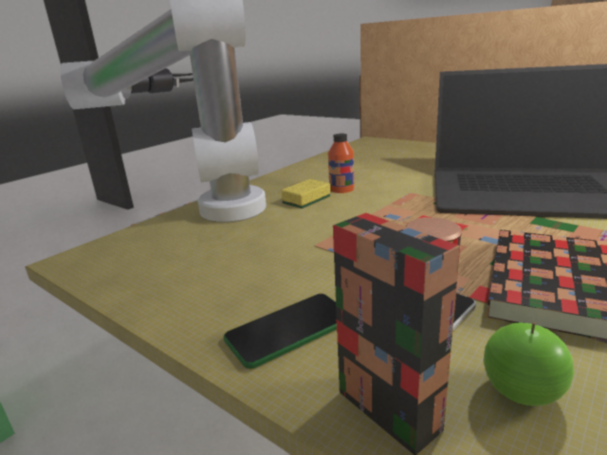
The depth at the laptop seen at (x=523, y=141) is 93.9 cm.
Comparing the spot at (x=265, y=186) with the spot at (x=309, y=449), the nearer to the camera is the spot at (x=309, y=449).
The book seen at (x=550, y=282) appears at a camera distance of 51.3 cm.
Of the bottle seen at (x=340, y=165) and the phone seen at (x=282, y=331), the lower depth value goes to the phone.
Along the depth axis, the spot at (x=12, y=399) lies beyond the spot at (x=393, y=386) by 111.3 cm.
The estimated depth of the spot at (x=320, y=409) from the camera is 39.5 cm.
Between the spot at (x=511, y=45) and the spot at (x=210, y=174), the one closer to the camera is the spot at (x=210, y=174).
